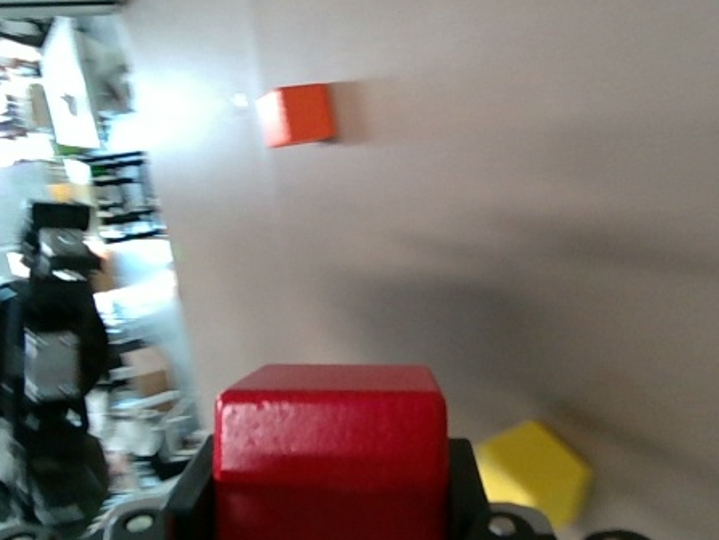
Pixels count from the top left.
1. How far away does the spot at pixel (x=26, y=10) sit from the point where this was shot, in centimetres?
around 118.7 cm
2. At which pixel can you see a red block, and how far away, in centimetres?
(x=333, y=492), 13.5 cm
